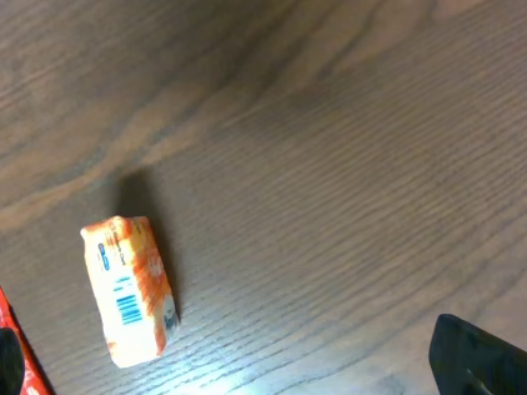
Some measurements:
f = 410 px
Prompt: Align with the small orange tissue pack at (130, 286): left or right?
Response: Left.

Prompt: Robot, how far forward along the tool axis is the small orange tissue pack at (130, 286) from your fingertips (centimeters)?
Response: 9.7 centimeters.

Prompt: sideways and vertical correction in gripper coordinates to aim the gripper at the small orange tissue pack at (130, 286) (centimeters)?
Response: Left 4.4 centimeters and down 4.9 centimeters.

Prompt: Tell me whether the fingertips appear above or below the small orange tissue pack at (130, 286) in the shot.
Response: Below.

